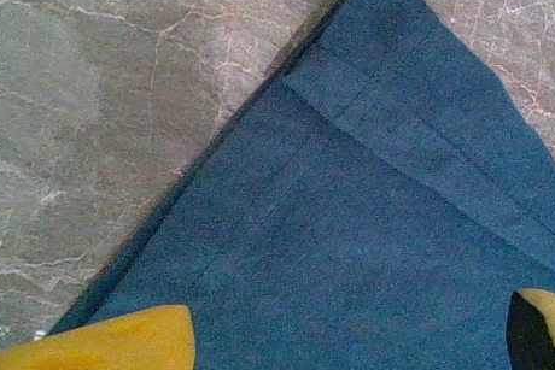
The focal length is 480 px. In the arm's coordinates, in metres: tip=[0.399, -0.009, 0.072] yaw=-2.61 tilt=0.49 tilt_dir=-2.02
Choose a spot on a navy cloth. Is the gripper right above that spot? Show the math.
Navy cloth: at (346, 246)
Where the gripper would land: (274, 223)
Error right in the picture ~ 0.023 m
Error up in the picture ~ -0.011 m
Picture right, in the arm's axes = (cos(yaw), sin(yaw)) = (cos(-2.61), sin(-2.61)) = (-0.862, -0.507)
Picture up, in the arm's axes = (-sin(yaw), cos(yaw)) = (0.507, -0.862)
Move = error right * picture right + error up * picture up = 0.023 * (-0.862, -0.507) + (-0.011) * (0.507, -0.862) = (-0.025, -0.002) m
Target = tip + move = (0.399, -0.009) + (-0.025, -0.002) = (0.374, -0.011) m
Length of the move = sqrt((-0.025)**2 + (-0.002)**2) = 0.025 m
Lined up (within 0.02 m)? 0.025 >= 0.02, so no
